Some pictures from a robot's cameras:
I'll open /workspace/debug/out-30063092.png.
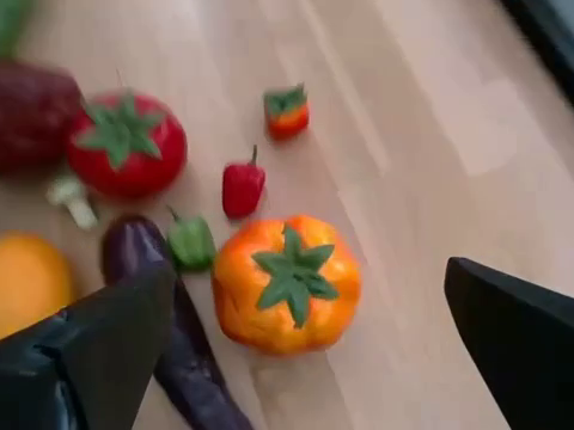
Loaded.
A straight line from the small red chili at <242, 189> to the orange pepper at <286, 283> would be eight centimetres long.
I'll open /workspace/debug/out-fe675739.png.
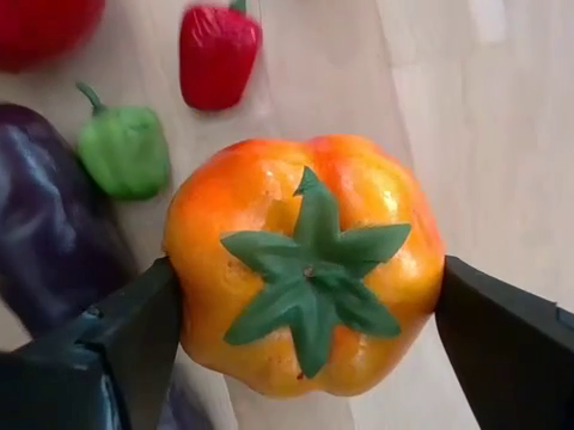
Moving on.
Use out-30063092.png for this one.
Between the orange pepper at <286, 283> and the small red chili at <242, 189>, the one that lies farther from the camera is the small red chili.
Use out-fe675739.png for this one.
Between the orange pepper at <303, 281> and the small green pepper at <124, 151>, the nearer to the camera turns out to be the orange pepper.
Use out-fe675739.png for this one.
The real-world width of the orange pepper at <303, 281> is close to seven centimetres.
